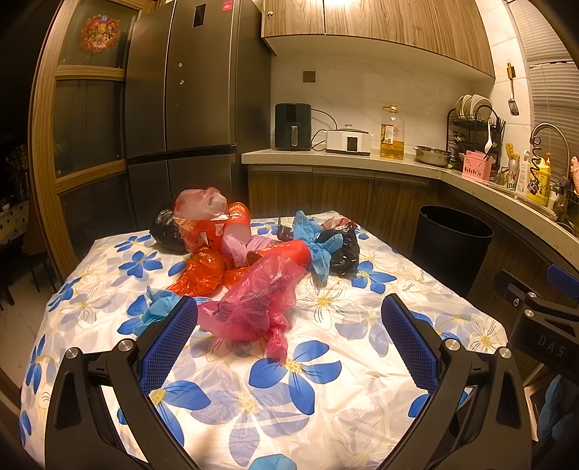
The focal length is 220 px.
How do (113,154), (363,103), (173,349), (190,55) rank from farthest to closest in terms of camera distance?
(363,103) > (113,154) > (190,55) > (173,349)

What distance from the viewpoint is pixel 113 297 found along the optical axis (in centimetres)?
26.8

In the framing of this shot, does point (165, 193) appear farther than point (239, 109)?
Yes

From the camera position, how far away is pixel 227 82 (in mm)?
770

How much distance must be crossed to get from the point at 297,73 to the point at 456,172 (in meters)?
1.22

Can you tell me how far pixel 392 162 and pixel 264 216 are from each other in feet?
2.26

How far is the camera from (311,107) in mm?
1350

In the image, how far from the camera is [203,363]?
0.20m

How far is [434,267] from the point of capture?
451mm

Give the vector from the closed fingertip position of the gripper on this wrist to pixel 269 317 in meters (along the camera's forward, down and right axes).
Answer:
(0.101, 0.053, -0.020)

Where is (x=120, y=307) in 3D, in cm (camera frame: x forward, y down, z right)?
(25.3, 10.7, -25.2)

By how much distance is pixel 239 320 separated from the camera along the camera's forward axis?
202 mm

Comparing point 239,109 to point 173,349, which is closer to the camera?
point 173,349

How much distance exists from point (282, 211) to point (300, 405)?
1.00m

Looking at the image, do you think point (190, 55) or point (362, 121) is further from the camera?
point (362, 121)

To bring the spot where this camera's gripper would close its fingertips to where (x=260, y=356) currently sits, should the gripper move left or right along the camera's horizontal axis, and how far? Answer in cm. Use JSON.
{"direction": "left", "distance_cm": 3.1}

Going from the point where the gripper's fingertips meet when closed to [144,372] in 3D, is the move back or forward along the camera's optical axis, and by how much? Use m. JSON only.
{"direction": "back", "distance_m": 0.074}

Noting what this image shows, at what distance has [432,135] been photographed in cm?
125.9

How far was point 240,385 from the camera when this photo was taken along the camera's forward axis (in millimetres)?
186

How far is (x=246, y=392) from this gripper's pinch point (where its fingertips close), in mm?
135

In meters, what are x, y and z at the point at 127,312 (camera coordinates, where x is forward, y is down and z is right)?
(0.250, 0.109, -0.232)

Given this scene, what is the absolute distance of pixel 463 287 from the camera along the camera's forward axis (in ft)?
1.39

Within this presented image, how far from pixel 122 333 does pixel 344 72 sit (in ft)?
5.65

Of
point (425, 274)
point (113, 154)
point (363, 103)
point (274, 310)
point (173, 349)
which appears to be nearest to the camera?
point (173, 349)

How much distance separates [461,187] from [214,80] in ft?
3.71

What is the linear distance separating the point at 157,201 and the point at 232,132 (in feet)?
1.85

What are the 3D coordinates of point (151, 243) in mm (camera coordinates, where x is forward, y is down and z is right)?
(465, 15, -329)
